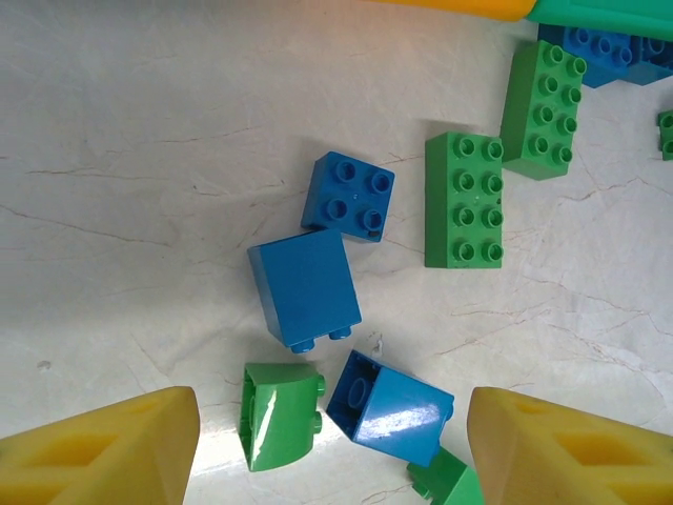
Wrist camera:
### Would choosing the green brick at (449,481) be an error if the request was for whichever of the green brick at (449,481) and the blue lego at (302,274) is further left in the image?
yes

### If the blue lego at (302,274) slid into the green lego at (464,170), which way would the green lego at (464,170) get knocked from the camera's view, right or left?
right

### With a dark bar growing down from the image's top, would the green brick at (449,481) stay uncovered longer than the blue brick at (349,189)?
yes

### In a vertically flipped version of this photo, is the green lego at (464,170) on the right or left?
right

